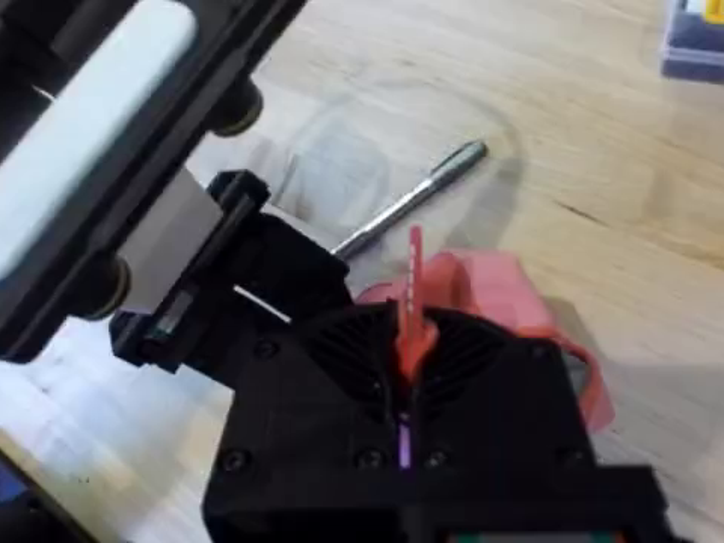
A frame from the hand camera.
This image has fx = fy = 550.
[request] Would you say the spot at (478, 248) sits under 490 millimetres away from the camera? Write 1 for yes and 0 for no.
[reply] 1
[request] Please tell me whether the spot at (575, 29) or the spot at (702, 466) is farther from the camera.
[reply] the spot at (575, 29)
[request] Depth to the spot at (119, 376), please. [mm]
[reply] about 458 millimetres
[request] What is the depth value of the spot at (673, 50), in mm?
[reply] about 324 millimetres
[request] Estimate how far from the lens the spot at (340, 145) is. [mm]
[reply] about 427 millimetres
